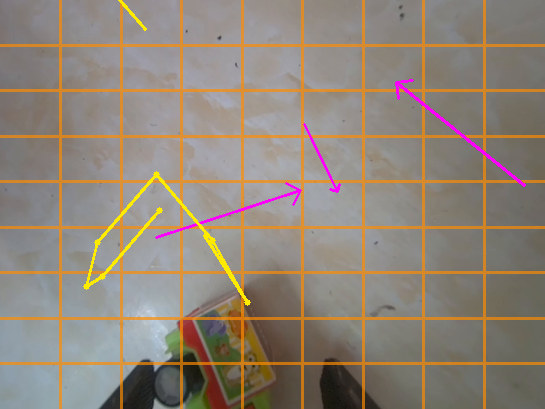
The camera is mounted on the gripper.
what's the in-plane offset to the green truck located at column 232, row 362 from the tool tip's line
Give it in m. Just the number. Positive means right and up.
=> [-0.001, 0.011]
